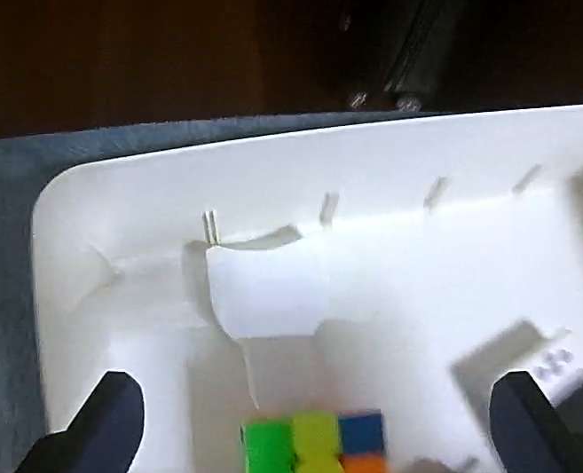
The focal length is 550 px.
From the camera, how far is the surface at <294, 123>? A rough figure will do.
30 centimeters
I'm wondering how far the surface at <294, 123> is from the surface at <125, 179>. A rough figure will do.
13 centimeters
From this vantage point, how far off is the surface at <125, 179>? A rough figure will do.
20 centimeters
